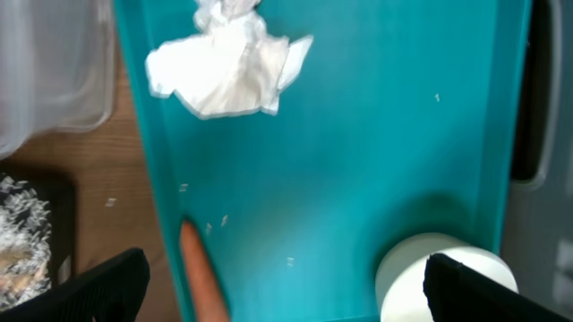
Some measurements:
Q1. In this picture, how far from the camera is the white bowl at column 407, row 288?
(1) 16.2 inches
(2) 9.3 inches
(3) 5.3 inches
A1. 2

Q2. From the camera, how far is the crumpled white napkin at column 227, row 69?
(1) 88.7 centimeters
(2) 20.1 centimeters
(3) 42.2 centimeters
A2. 2

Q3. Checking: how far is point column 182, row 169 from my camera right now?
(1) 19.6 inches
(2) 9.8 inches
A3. 2

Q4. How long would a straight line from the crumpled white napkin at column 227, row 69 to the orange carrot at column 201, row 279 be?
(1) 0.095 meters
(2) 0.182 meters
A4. 2

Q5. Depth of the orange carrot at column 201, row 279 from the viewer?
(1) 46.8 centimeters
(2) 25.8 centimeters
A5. 2

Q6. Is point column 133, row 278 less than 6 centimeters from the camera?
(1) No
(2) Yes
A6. 1

